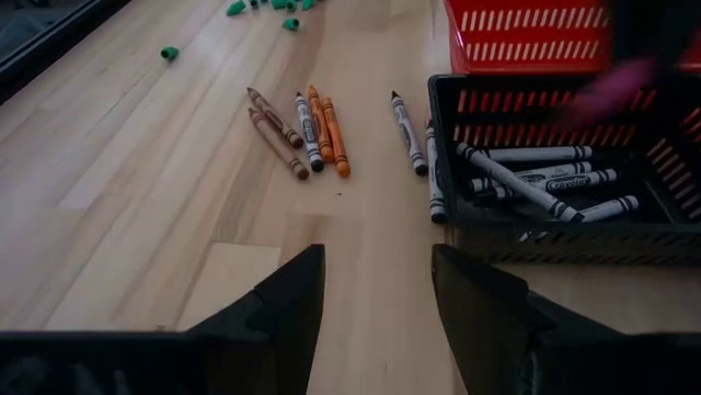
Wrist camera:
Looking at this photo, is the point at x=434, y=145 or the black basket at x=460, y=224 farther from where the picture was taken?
The point at x=434, y=145.
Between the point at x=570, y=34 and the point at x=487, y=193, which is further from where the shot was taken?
The point at x=570, y=34.
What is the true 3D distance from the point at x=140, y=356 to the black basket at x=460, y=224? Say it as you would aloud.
Five inches.
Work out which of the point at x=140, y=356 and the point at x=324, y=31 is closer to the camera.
The point at x=140, y=356.
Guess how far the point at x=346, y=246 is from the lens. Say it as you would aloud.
Eight inches.
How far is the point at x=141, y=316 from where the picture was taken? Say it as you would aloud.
Seven inches.
